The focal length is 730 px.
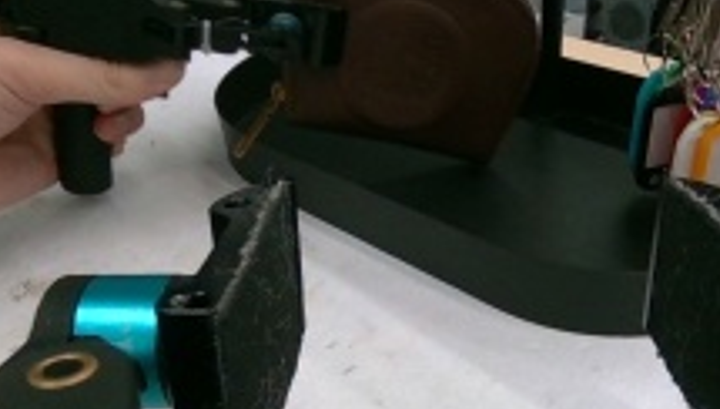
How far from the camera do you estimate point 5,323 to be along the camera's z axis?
0.974 feet

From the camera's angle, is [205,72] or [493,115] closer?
[493,115]

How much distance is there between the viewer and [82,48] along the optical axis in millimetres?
292

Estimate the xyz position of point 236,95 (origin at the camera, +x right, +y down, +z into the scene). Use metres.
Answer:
(-0.067, -0.059, 0.416)

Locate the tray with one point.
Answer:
[547,239]

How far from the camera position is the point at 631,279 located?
0.778 ft

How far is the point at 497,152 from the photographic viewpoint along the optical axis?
1.211 ft

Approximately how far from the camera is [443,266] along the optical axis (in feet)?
0.93

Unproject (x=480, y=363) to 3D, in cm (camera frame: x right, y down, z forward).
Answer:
(4.2, 5.6, 24.9)

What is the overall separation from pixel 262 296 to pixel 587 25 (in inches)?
65.15

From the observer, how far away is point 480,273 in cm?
26.8

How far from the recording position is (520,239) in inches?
12.06

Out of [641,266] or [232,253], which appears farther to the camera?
[641,266]

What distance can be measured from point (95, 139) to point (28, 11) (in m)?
0.07

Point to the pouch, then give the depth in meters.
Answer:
[413, 38], 0.316 meters

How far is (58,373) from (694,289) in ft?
0.26

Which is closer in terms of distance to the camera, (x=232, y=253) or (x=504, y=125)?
(x=232, y=253)

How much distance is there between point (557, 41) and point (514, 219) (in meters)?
0.11

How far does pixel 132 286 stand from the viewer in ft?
0.29
